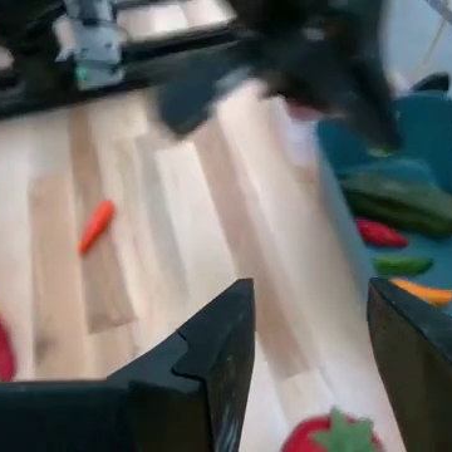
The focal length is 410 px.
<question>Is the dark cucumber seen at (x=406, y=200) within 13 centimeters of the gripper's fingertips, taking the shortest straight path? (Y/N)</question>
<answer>N.</answer>
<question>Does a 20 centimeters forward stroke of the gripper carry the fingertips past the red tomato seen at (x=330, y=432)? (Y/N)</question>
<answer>Y.</answer>
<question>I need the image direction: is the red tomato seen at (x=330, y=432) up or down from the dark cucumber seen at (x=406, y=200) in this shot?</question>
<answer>Down.</answer>
